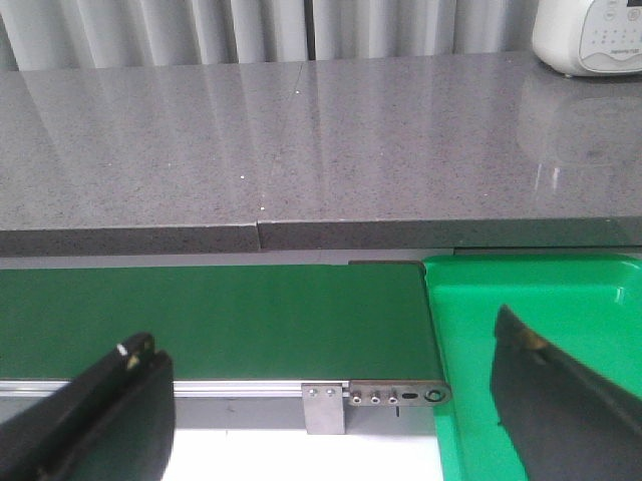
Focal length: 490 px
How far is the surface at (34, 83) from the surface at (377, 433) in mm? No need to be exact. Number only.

998

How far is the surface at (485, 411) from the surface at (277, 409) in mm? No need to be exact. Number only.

189

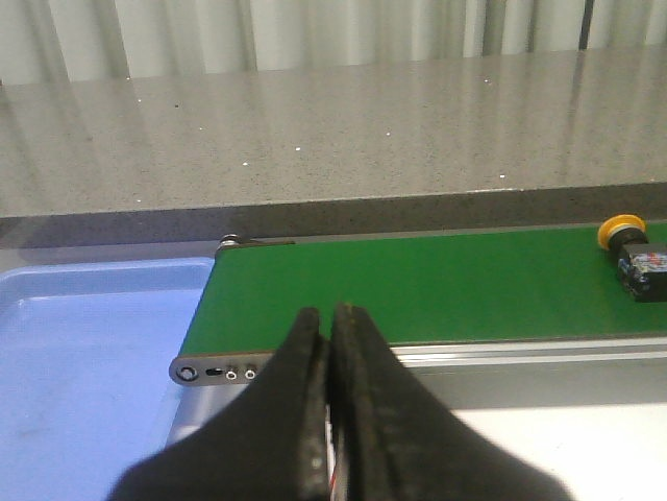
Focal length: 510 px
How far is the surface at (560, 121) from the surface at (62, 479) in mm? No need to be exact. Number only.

677

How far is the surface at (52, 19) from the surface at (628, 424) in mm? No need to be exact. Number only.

1194

